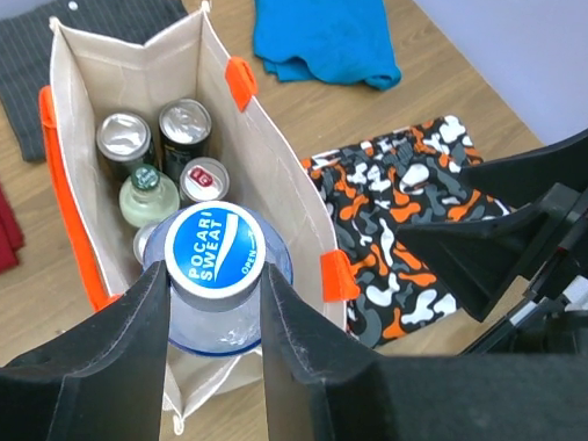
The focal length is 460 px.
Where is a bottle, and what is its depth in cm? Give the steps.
Position in the image: (149, 195)
Edges: (121, 212), (170, 180)
Span in pixels = sqrt((170 - 121)^2 + (212 - 180)^2) = 59 px
Actual span: about 6.0 cm
Depth = focal length * actual span / span in pixels = 460 * 6.0 / 59 = 46.8 cm
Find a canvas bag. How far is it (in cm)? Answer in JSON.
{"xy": [102, 76], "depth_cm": 41.8}
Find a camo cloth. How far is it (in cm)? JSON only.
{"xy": [378, 183], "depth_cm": 61.8}
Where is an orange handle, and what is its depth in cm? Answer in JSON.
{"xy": [49, 123], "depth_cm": 35.9}
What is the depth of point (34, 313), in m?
0.543
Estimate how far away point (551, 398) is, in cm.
3.2
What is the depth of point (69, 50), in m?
0.386
